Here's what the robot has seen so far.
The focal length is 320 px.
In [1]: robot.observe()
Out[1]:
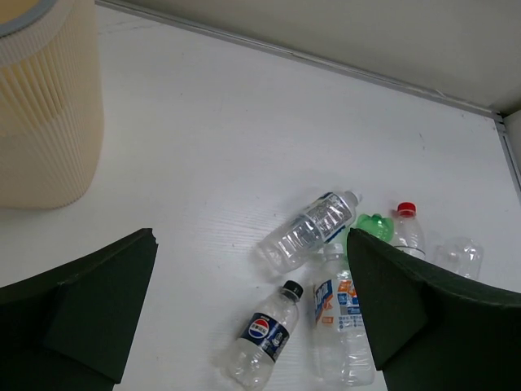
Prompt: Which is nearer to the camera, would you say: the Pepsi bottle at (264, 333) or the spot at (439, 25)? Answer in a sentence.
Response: Comparing how far the Pepsi bottle at (264, 333) and the spot at (439, 25) are from the camera, the nearer is the Pepsi bottle at (264, 333).

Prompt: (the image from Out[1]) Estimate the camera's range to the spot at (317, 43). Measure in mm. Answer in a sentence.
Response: The camera is separated from the spot at (317, 43) by 701 millimetres.

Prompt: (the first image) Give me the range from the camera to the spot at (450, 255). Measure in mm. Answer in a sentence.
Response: The estimated depth of the spot at (450, 255) from the camera is 617 millimetres.

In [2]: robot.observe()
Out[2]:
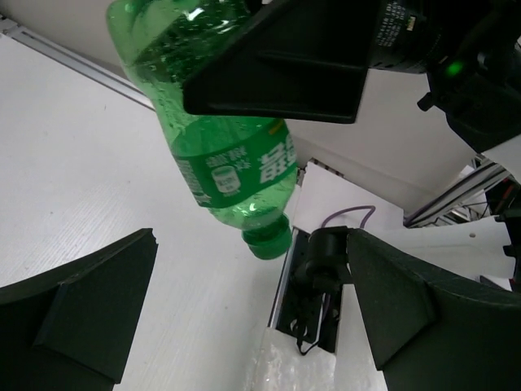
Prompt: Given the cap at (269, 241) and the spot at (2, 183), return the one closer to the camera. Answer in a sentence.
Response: Of the two, the cap at (269, 241) and the spot at (2, 183), the one nearest the camera is the cap at (269, 241).

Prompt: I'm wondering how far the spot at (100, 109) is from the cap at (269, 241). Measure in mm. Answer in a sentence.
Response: The vector from the cap at (269, 241) to the spot at (100, 109) has a length of 541 millimetres.

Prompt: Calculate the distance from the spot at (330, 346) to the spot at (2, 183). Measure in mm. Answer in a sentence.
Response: The straight-line distance between the spot at (330, 346) and the spot at (2, 183) is 573 millimetres.

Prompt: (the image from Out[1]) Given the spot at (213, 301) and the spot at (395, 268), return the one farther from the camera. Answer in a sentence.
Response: Out of the spot at (213, 301) and the spot at (395, 268), the one further from the camera is the spot at (213, 301).

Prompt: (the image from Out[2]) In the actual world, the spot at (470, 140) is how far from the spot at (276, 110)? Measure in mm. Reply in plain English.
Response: Straight-line distance, the spot at (470, 140) to the spot at (276, 110): 181 millimetres.

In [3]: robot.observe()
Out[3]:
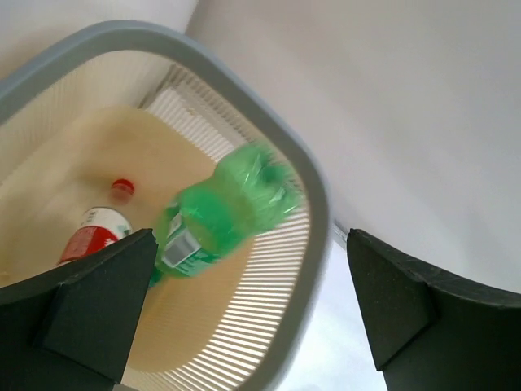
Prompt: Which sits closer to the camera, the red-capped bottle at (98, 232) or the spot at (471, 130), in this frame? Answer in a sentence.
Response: For the red-capped bottle at (98, 232) versus the spot at (471, 130), closer to the camera is the red-capped bottle at (98, 232).

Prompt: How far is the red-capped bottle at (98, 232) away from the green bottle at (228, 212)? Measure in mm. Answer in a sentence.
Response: A straight line from the red-capped bottle at (98, 232) to the green bottle at (228, 212) would be 133 millimetres long.

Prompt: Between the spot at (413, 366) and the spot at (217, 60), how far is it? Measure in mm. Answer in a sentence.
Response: The straight-line distance between the spot at (217, 60) and the spot at (413, 366) is 268 millimetres.

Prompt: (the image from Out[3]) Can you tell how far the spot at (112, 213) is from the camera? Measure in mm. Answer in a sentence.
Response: The distance from the camera to the spot at (112, 213) is 332 millimetres.

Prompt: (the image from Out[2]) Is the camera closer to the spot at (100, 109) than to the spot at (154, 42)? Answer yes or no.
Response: no

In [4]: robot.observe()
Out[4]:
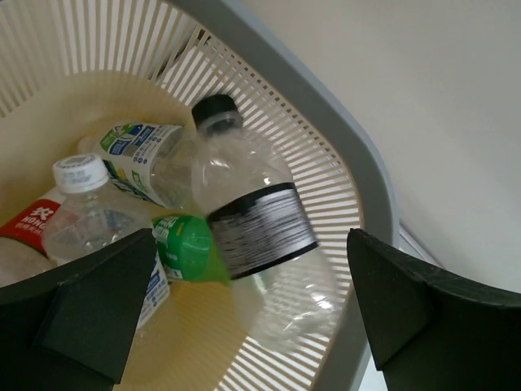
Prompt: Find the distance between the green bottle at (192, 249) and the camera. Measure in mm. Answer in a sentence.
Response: The estimated depth of the green bottle at (192, 249) from the camera is 263 millimetres.

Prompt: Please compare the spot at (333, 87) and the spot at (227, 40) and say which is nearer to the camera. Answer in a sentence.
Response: Of the spot at (333, 87) and the spot at (227, 40), the camera is closer to the spot at (227, 40).

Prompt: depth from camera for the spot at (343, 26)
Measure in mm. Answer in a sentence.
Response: The spot at (343, 26) is at a depth of 402 millimetres.

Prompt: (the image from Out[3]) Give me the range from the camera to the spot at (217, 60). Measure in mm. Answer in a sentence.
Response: The spot at (217, 60) is at a depth of 278 millimetres.

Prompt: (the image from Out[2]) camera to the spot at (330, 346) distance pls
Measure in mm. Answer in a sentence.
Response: The range from the camera to the spot at (330, 346) is 535 millimetres.

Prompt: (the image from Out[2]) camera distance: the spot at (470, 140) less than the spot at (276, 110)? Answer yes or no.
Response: no

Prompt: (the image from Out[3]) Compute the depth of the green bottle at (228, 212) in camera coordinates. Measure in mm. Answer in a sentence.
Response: In camera coordinates, the green bottle at (228, 212) has a depth of 266 millimetres.

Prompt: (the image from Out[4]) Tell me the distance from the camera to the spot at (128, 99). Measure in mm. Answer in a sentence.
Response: The spot at (128, 99) is at a depth of 269 millimetres.

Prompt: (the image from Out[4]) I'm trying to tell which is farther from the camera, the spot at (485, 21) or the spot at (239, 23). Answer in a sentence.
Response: Between the spot at (485, 21) and the spot at (239, 23), the object deeper in the scene is the spot at (485, 21).

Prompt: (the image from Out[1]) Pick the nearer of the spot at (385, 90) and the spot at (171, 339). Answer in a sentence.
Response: Of the spot at (385, 90) and the spot at (171, 339), the one in front from the camera's view is the spot at (171, 339).

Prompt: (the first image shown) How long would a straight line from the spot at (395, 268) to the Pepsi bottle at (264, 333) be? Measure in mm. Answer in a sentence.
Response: The vector from the spot at (395, 268) to the Pepsi bottle at (264, 333) has a length of 346 millimetres.

